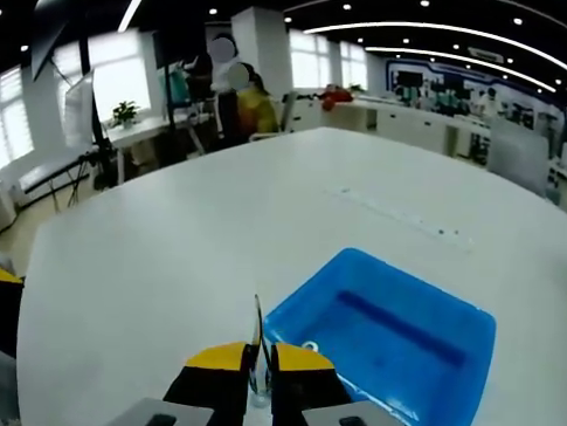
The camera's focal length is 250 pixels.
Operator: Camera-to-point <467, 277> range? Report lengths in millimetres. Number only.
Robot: 251
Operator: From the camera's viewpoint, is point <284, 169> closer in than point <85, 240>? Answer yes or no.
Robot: No
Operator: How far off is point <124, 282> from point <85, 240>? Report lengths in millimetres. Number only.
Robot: 179
